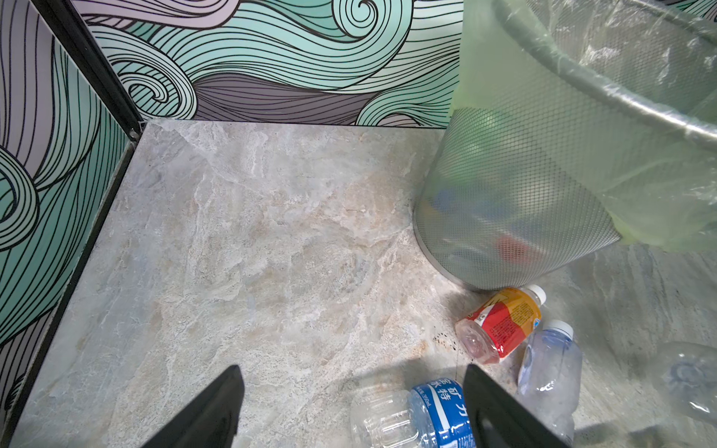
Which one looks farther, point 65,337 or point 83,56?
point 83,56

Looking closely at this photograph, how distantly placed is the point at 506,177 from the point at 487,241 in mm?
85

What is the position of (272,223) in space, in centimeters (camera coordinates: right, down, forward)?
(-12.7, -0.6, 39.1)

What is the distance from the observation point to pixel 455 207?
0.995ft

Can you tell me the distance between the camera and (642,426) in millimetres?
319

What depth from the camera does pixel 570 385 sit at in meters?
0.312

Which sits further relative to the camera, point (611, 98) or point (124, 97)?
point (124, 97)

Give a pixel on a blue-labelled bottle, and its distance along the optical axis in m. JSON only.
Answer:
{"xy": [427, 411], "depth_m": 0.266}

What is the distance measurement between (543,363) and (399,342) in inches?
7.56

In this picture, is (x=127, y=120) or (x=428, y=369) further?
(x=127, y=120)

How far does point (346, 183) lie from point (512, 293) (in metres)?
0.298

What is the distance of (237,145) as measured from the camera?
0.461 m

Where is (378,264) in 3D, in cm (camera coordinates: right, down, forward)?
(3.6, 5.2, 38.0)

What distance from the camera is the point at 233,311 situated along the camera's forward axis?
1.055ft

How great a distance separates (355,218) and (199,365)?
273 mm

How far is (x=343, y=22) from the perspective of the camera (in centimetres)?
41.8

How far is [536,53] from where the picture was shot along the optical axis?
171mm

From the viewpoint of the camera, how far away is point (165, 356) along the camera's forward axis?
0.947 feet
